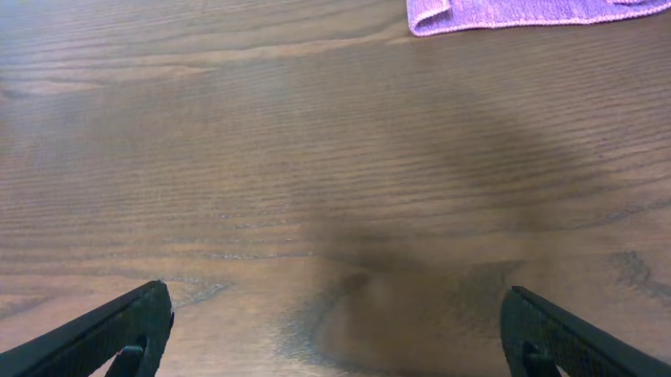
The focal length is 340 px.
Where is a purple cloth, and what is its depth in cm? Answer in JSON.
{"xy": [438, 19], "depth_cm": 26.5}
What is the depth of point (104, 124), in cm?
26.7
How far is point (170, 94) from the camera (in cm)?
27.2
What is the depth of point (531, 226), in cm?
18.3
